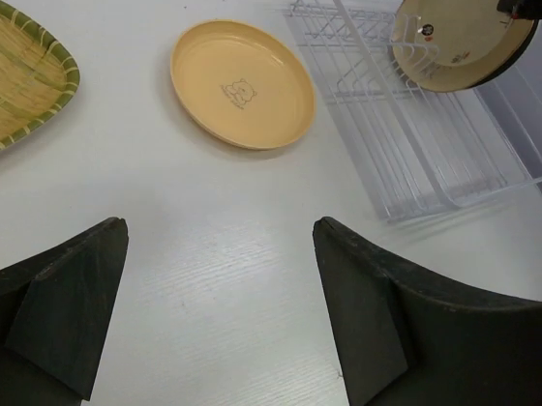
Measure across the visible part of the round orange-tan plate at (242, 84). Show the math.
Actual size ≈ 19.8 cm
Opposite edges: (177, 42), (307, 128)
Size in pixels = √((307 - 177)² + (128 - 42)²) = 156 px
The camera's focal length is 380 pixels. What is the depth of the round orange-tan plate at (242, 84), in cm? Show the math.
Distance = focal length × actual size / size in pixels = 380 × 19.8 / 156 = 48.2 cm
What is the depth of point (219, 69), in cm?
49.6
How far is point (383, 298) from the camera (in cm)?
7.8
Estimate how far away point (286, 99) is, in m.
0.517
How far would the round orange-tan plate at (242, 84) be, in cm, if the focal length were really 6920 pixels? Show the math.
Distance = focal length × actual size / size in pixels = 6920 × 19.8 / 156 = 878.3 cm
